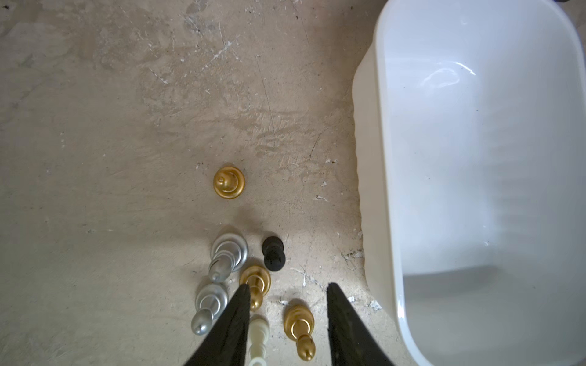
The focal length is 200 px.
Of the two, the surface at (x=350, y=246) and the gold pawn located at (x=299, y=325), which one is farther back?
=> surface at (x=350, y=246)
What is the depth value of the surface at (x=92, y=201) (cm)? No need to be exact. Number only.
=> 16
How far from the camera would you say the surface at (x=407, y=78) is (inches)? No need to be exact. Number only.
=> 8
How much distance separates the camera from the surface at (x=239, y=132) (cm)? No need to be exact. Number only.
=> 18
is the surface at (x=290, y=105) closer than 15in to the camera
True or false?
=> True
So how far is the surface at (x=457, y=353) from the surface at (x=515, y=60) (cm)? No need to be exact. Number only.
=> 22
